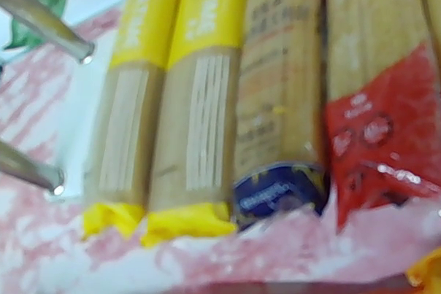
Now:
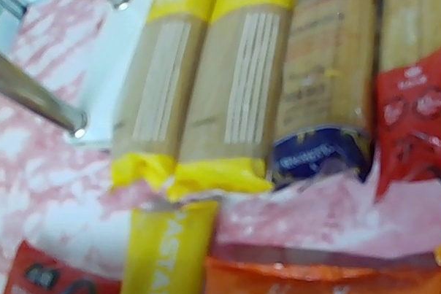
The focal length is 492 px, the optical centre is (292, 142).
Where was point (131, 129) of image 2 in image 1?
[97, 180]
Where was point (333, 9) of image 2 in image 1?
[277, 45]
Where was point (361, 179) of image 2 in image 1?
[318, 212]
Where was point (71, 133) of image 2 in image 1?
[50, 191]
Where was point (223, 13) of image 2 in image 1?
[178, 58]
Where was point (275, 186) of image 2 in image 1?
[239, 227]
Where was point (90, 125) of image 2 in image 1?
[67, 181]
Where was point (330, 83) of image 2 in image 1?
[279, 120]
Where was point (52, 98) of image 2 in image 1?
[26, 160]
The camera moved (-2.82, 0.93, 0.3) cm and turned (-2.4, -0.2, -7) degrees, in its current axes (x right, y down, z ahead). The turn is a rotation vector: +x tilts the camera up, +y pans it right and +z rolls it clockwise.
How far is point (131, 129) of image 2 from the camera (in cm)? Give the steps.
In image 1: (97, 180)
Lens distortion: too large to triangulate
Depth ≈ 36.1 cm
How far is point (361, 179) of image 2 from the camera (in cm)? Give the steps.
In image 1: (318, 212)
Lens distortion: small
Without the rotation = (318, 212) rotated by (2.4, 0.2, 7) degrees = (312, 194)
Parallax in x = 312 - 361 = -49 px
Pixels from centre = 312 - 292 = 20 px
Depth = (focal length * move right - pixels from centre * move ahead) / parallax = (492 * (-2.82) - 20 * 0.3) / (-49) = (-1387.44 - 6) / (-49) = -1393.44 / (-49) = 28.4 cm
